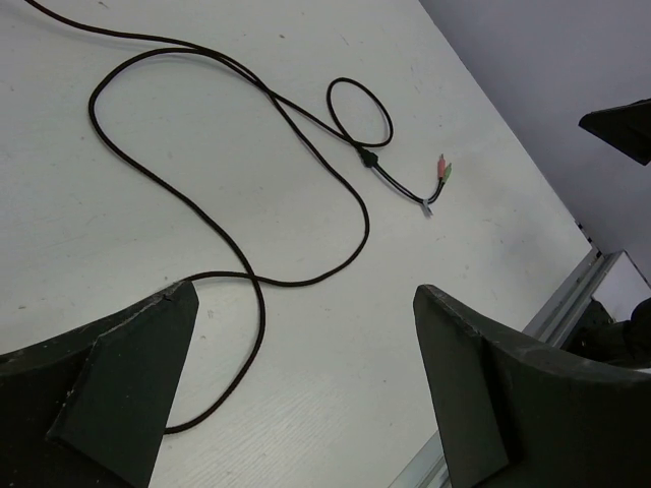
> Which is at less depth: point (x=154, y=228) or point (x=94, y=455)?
Point (x=94, y=455).
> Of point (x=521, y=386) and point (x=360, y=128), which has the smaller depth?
Point (x=521, y=386).
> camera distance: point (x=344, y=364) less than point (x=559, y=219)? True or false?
True.
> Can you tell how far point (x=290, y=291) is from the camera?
About 37.0 cm.
